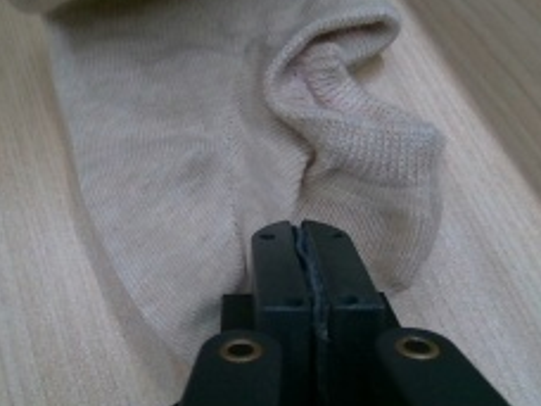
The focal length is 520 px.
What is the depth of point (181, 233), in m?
0.106
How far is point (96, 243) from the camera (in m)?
0.120
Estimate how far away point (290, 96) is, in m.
0.110
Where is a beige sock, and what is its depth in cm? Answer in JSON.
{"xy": [231, 134], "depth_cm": 11.4}
